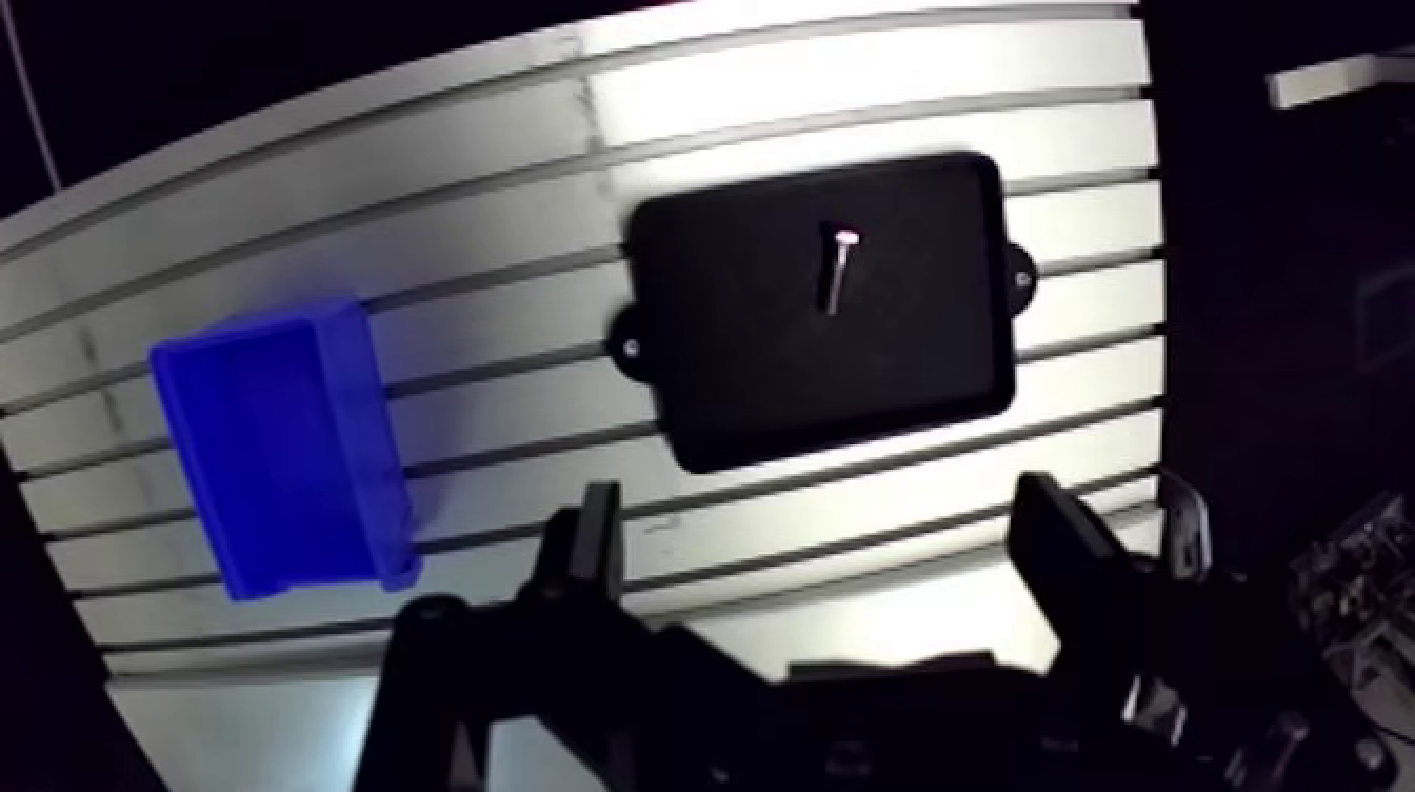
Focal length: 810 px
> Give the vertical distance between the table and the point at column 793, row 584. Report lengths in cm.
0.0 cm
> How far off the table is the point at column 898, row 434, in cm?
1.8 cm
